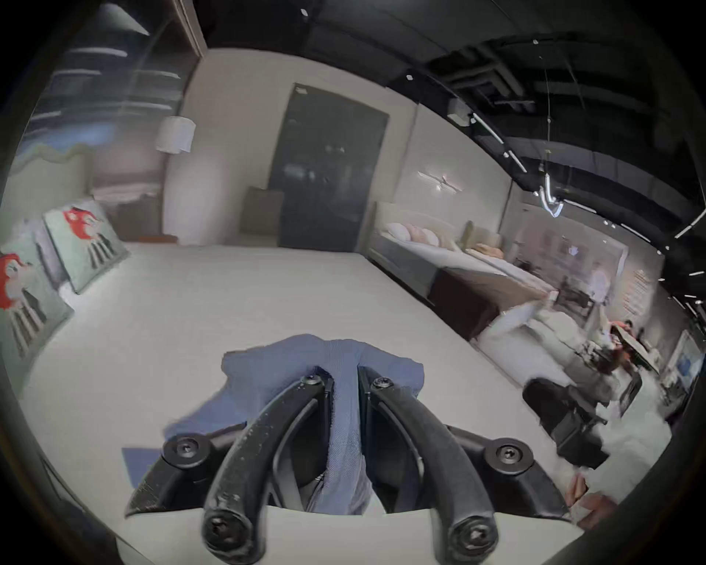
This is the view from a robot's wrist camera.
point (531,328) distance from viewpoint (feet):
7.8
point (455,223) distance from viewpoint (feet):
12.6
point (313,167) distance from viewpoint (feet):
7.9
